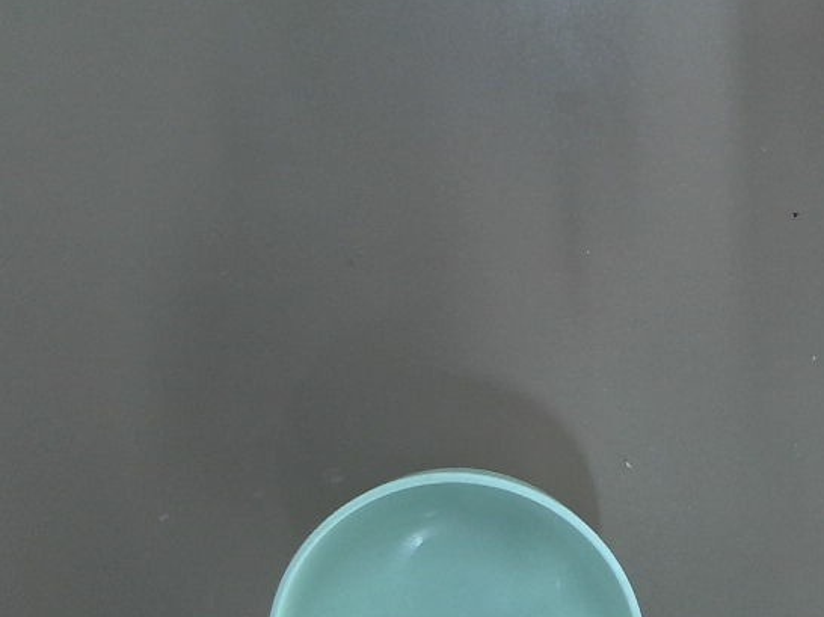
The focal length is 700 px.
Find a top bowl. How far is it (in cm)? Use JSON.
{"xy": [450, 574], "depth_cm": 29.7}
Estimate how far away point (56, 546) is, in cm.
30.5
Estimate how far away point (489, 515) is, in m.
0.287
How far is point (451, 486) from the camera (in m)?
0.265
